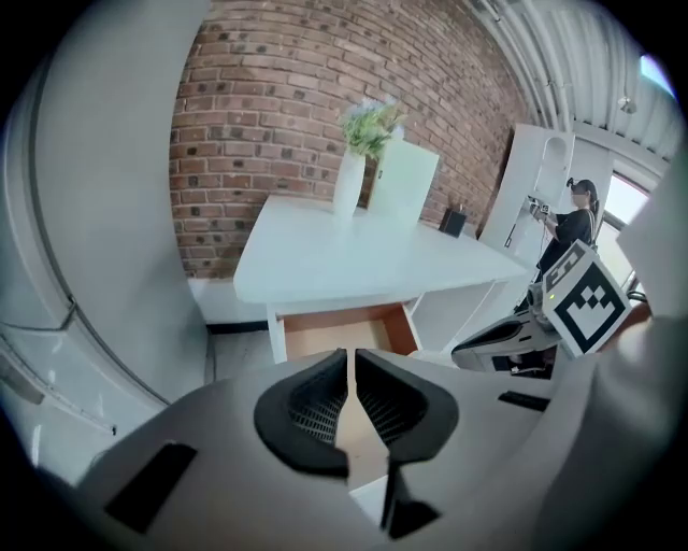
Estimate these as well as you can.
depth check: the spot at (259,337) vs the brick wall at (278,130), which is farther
The spot at (259,337).

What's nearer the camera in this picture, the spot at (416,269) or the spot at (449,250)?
The spot at (416,269).

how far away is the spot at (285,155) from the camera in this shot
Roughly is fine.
Around 521 mm.

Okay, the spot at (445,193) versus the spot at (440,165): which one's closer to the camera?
The spot at (440,165).

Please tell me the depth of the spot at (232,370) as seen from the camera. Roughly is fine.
Around 667 mm.

